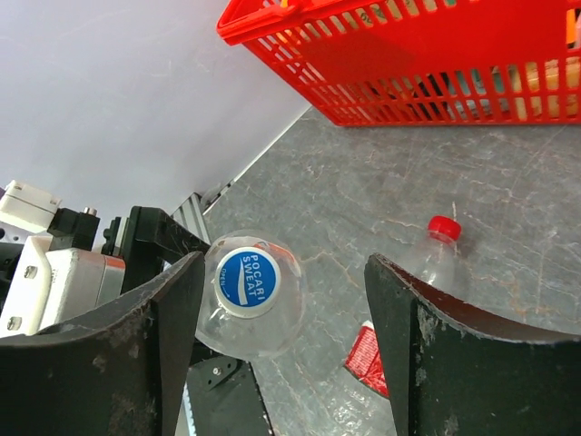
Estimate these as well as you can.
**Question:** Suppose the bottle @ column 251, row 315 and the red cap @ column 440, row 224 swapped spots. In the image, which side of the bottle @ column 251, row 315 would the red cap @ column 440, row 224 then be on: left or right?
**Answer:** left

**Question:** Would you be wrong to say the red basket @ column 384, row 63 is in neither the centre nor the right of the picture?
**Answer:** yes

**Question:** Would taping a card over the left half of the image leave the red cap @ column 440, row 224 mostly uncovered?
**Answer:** yes

